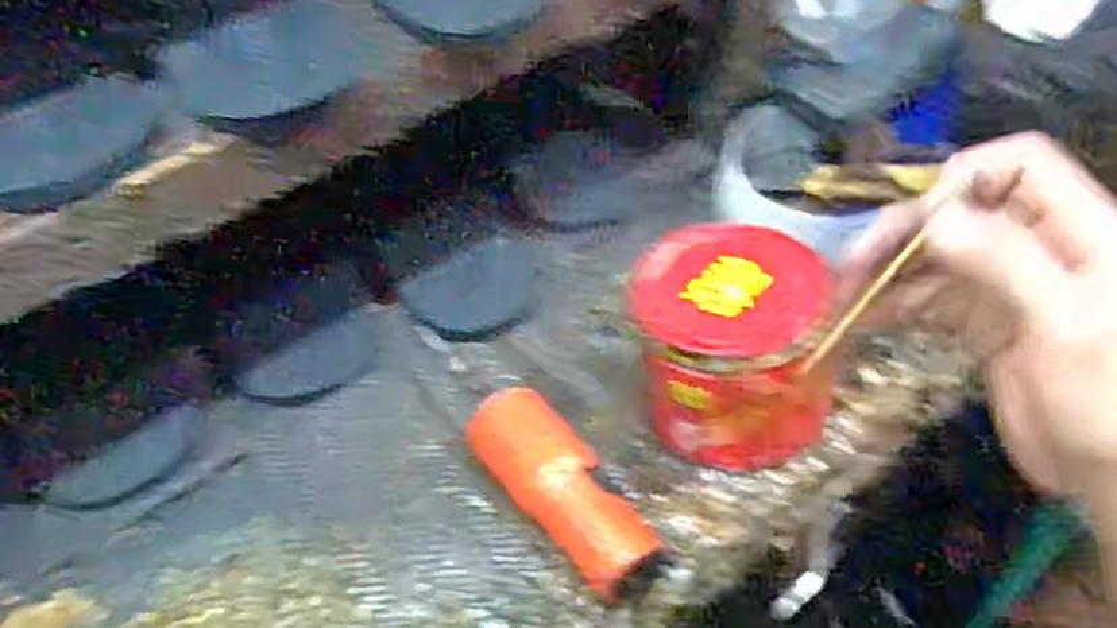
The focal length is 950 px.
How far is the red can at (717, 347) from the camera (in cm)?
52.7
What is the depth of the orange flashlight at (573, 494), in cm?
50.5
